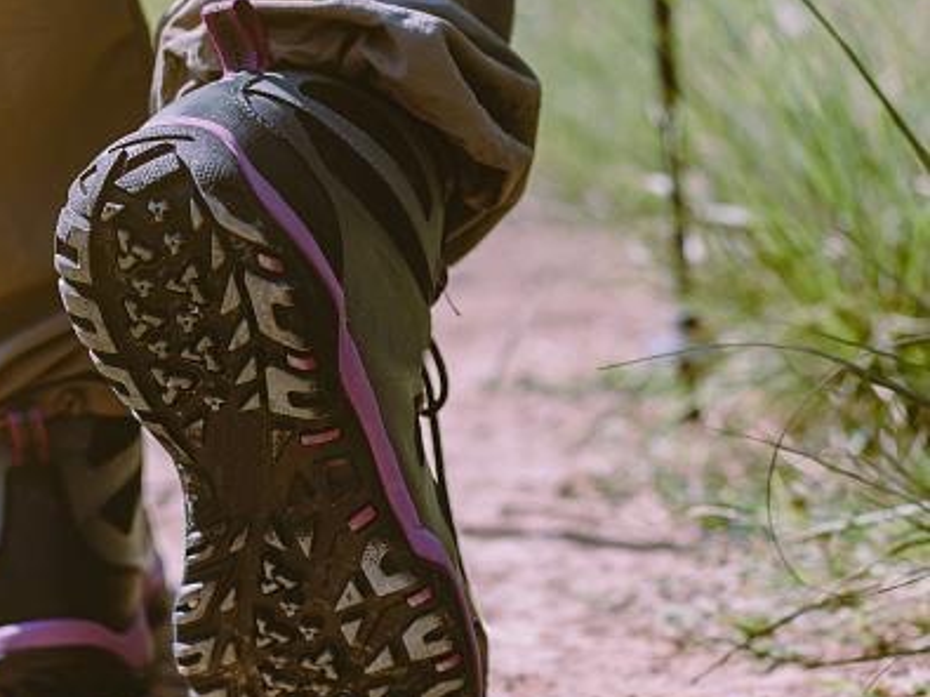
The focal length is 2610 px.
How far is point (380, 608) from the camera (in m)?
0.929
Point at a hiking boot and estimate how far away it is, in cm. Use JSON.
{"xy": [290, 406], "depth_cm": 91.6}
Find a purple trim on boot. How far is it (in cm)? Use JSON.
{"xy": [351, 380], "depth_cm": 91.6}
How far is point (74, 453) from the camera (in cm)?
114.4
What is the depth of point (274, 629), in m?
0.938
